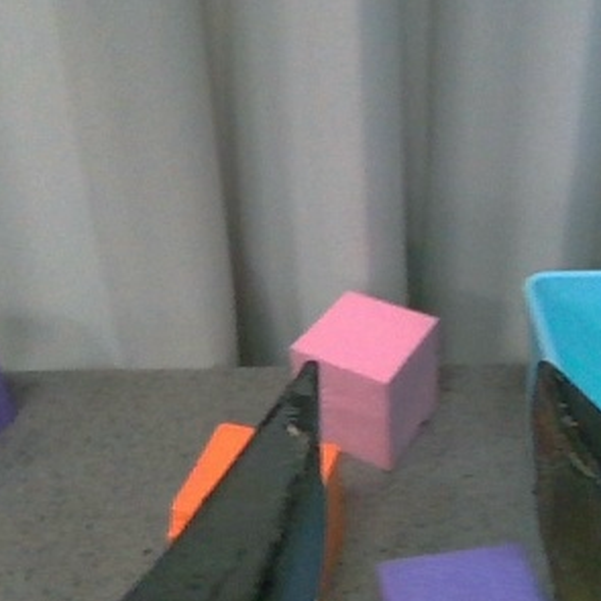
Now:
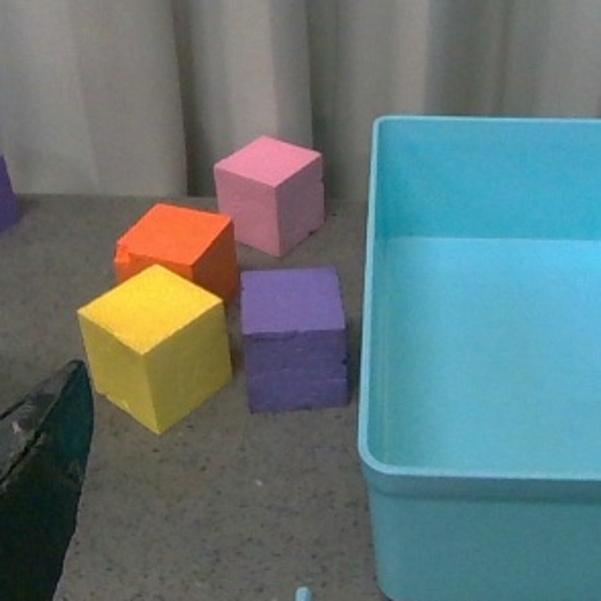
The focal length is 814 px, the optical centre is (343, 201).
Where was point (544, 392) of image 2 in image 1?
out of view
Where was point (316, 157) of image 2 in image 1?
[432, 325]
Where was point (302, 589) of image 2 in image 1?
out of view
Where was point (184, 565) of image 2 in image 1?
out of view
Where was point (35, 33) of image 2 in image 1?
[29, 164]
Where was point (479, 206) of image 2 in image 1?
out of view
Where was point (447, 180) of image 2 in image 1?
out of view
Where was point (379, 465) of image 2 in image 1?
out of view
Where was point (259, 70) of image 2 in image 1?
[342, 201]
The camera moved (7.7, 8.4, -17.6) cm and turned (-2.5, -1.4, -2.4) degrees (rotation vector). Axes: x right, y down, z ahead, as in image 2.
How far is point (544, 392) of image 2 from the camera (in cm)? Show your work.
Same point in image 1: out of view, so can't triangulate
Estimated depth ≈ 48.1 cm
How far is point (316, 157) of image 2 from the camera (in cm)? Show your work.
Same point in image 1: (432, 325)
Lens distortion: small
With the camera's turn undone = (432, 325) rotated by (2.5, 1.4, 2.4) degrees = (447, 293)
Disparity in y = 293 - 157 = 136 px
Pixels from centre = 293 - 201 = 92 px
Depth = (focal length × move down - pixels from centre × move ahead) / disparity = (814 × 8.4 - 92 × (-17.6)) / 136 = (6837.6 - (-1619.2)) / 136 = 8456.8 / 136 = 62.2 cm
